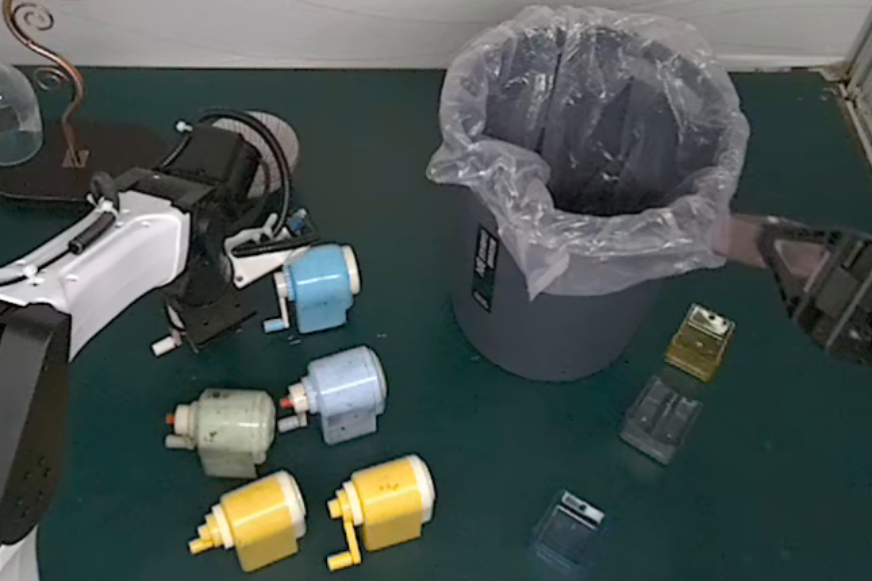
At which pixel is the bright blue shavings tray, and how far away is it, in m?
(571, 531), 0.878 m
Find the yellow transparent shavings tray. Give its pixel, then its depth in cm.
(700, 341), 99.8 cm
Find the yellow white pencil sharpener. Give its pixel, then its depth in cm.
(379, 508), 81.1 cm
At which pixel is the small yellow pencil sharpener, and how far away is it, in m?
(262, 522), 0.804 m
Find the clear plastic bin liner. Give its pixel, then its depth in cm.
(607, 147), 97.6 cm
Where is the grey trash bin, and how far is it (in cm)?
(502, 326), 98.4 cm
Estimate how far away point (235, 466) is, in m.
0.875
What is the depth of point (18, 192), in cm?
108.5
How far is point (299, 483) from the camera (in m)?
0.832
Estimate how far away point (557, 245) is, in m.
0.760
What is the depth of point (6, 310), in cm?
54.1
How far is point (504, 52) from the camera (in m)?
0.863
